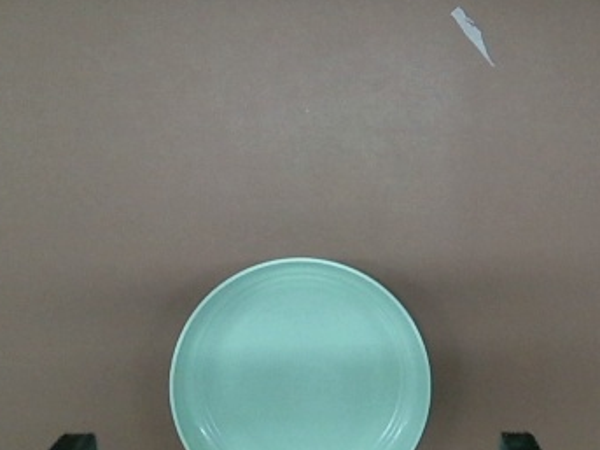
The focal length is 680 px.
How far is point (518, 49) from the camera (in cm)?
54.1
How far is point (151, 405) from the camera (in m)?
0.54
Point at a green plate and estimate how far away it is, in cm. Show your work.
Position in the image: (300, 368)
Opposite edges: (170, 387), (429, 387)
Size in the image = 429 − 170 = 259 px
Real size ≈ 19.9 cm
Depth = focal length × real size / size in the image = 680 × 19.9 / 259 = 52.2 cm
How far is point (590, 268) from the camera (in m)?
0.54
